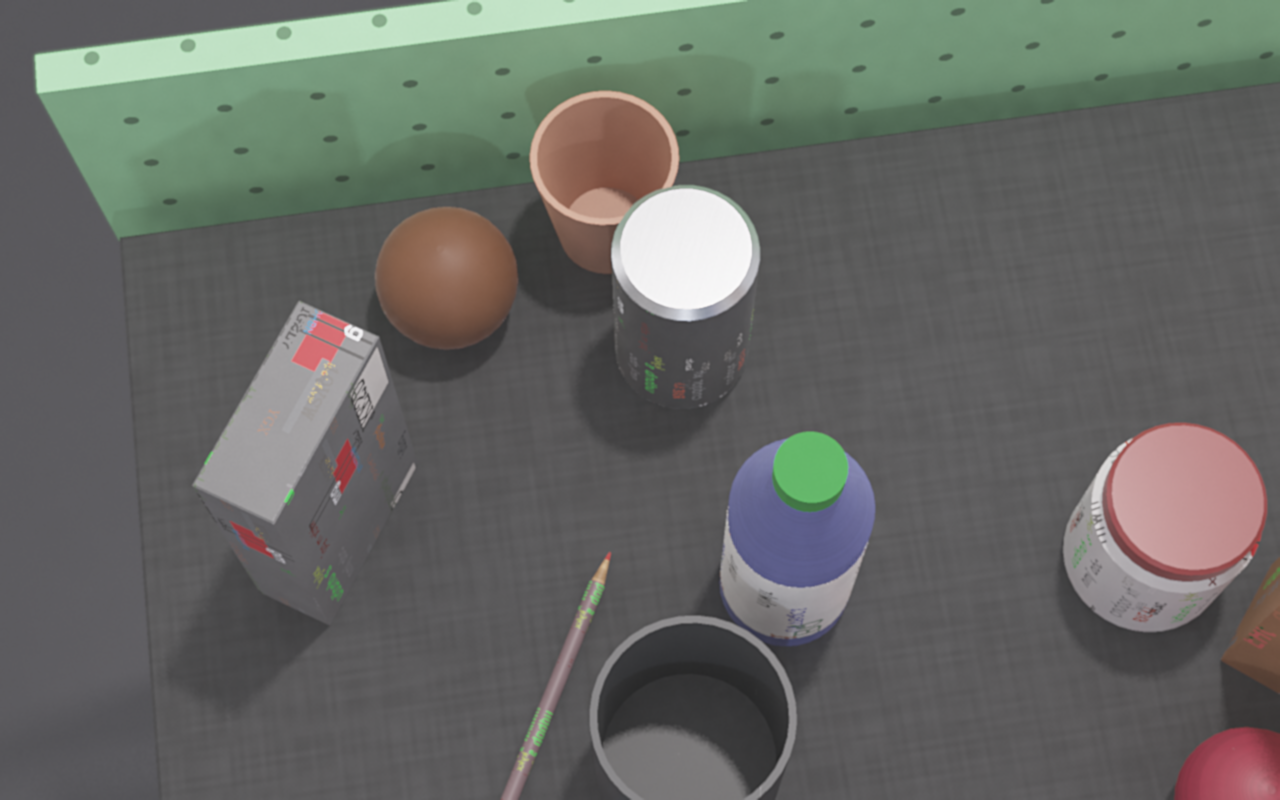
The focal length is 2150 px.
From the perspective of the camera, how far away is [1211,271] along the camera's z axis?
3.561ft

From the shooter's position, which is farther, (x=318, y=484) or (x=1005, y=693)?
(x=1005, y=693)

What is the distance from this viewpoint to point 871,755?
1001 mm

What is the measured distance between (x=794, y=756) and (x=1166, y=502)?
0.681ft

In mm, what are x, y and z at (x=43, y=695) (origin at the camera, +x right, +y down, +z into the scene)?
(-536, 266, 1935)

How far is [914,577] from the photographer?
103.0 centimetres

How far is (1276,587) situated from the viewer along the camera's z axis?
965 mm

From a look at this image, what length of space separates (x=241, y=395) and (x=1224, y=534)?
473 millimetres

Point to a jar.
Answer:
[1165, 527]

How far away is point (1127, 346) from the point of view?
107.1 cm

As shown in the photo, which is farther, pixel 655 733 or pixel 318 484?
pixel 655 733

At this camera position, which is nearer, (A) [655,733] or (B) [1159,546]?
(B) [1159,546]

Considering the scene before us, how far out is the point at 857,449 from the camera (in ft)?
3.454

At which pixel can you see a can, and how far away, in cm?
(683, 295), 94.9 cm

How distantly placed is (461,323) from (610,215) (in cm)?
11.4

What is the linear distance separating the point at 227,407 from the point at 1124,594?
1.442 feet

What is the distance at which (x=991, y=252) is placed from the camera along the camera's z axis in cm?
108.9

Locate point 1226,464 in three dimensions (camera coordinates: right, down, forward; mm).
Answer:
(259, 28, 949)

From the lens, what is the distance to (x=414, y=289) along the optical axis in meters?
1.016
